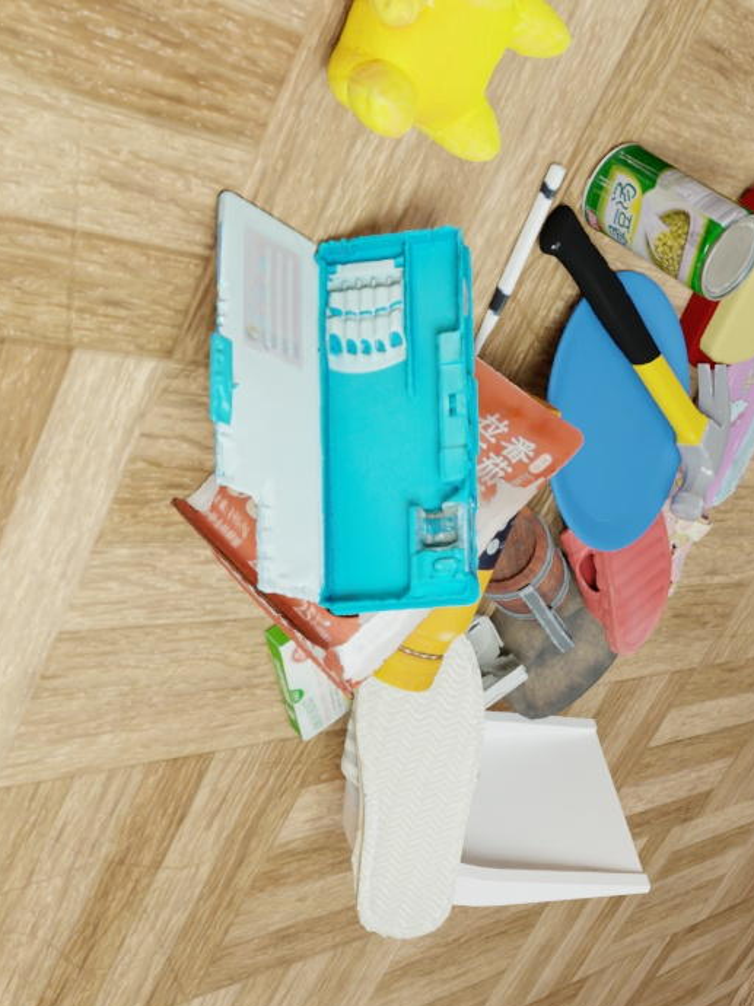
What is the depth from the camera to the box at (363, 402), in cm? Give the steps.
Opposite edges: (344, 239), (344, 615)
Real size across the view ≈ 21.7 cm
Size in the image = 615 - 239 = 376 px
Focal length ≈ 1340 px
Depth = focal length · real size / size in the image = 1340 · 21.7 / 376 = 77.3 cm
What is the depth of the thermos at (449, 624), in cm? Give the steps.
Opposite edges: (574, 444), (393, 688)
Real size across the view ≈ 22.5 cm
Size in the image = √((574 - 393)² + (688 - 444)²) = 304 px
Depth = focal length · real size / size in the image = 1340 · 22.5 / 304 = 99.2 cm
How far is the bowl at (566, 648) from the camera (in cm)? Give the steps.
Opposite edges: (517, 591), (578, 700)
Real size across the view ≈ 11.8 cm
Size in the image = √((578 - 517)² + (700 - 591)²) = 125 px
Depth = focal length · real size / size in the image = 1340 · 11.8 / 125 = 126.5 cm
